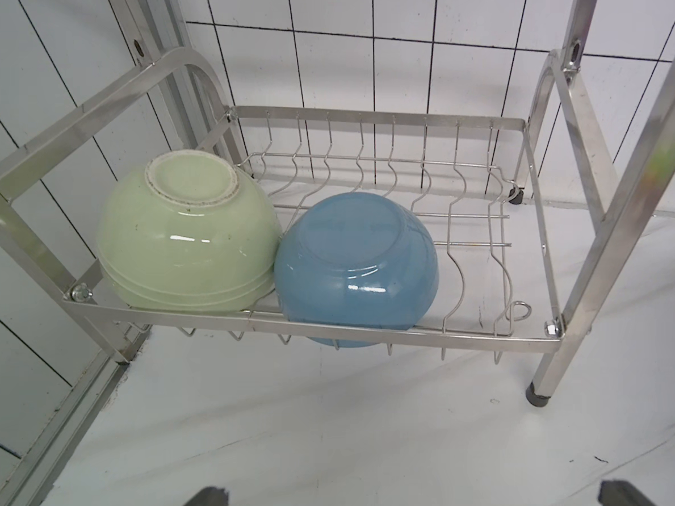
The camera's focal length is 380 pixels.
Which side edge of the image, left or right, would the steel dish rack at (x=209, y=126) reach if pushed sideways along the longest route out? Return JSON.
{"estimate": "right"}
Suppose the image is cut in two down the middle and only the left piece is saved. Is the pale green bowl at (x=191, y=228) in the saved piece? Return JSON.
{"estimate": "yes"}
